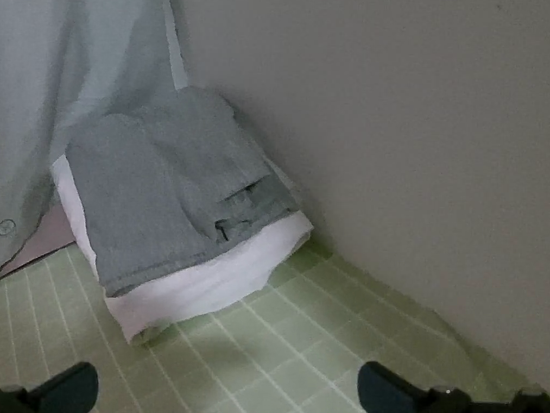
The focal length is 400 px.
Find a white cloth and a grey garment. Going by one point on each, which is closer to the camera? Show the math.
White cloth: at (21, 22), depth ≈ 37.5 cm
Grey garment: at (172, 183), depth ≈ 45.3 cm
Compare the depths: 37.5 < 45.3
Closer to the camera: white cloth
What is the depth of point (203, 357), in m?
0.375
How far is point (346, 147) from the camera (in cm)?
37.9
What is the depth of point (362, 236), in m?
0.418
